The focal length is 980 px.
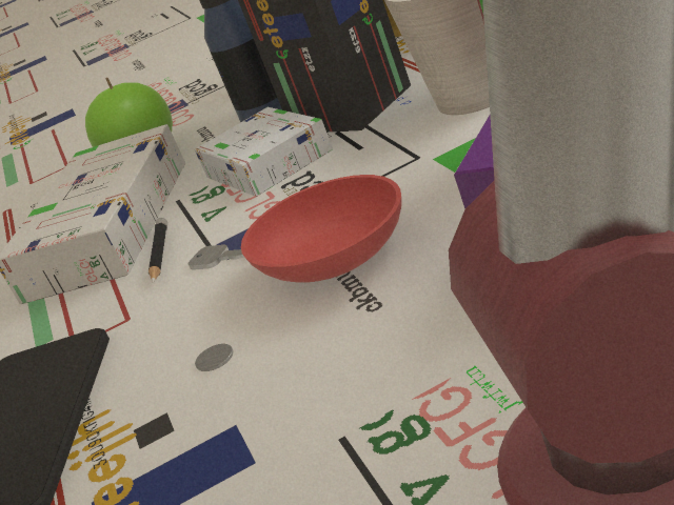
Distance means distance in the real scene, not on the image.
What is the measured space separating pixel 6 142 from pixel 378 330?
719 millimetres

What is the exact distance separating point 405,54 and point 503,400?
0.509m

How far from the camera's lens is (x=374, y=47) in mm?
760

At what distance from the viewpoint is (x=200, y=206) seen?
736mm

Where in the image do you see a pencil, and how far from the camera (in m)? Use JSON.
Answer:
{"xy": [157, 248], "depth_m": 0.675}

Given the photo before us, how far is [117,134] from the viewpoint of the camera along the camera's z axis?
2.711ft

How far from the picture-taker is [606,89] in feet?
0.820

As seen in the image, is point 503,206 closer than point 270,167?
Yes

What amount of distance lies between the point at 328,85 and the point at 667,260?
51.0 centimetres

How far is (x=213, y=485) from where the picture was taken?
1.464 ft

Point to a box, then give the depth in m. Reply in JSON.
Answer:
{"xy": [263, 149], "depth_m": 0.714}

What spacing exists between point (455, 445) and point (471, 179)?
138 millimetres

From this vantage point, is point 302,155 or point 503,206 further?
point 302,155

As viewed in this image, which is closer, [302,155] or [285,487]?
[285,487]

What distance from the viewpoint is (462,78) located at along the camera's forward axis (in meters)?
0.693

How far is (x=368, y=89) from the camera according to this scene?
2.482 feet

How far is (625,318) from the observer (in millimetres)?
267

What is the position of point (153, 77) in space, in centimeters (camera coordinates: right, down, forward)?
(-20.8, -19.9, 111.4)

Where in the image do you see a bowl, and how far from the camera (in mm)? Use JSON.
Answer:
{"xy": [324, 228], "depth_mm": 617}

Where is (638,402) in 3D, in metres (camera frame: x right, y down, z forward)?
(0.086, 0.043, 0.280)
